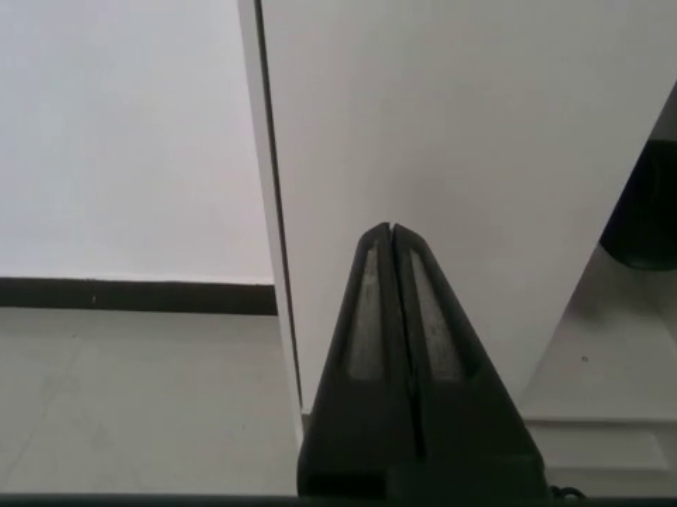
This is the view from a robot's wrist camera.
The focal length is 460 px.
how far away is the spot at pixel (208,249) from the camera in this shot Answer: 81.8 cm.
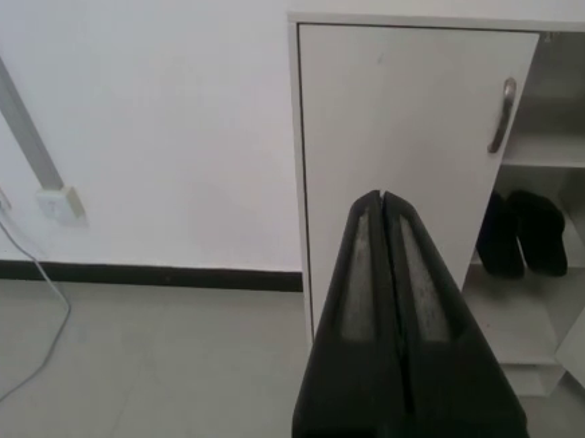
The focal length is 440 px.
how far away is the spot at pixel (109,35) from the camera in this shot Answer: 87.5 cm.
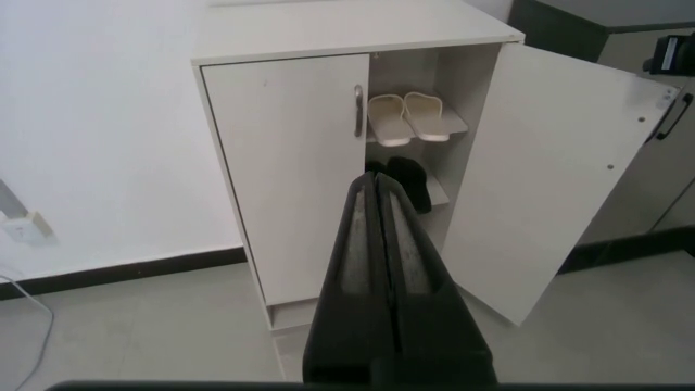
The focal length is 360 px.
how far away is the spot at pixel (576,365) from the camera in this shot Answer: 106.9 cm.
